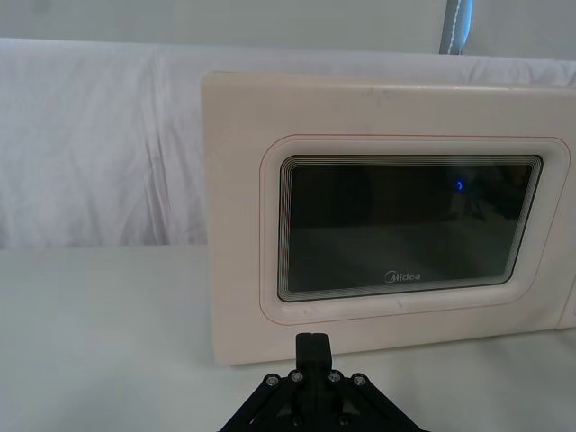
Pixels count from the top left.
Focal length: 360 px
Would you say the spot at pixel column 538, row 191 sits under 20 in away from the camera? yes
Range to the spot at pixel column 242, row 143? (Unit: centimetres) 23.7 cm
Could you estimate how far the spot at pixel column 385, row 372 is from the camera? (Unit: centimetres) 32.4 cm
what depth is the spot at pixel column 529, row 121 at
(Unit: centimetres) 27.6 cm
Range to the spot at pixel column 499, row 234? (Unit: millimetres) 320 mm
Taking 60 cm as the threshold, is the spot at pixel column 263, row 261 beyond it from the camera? no
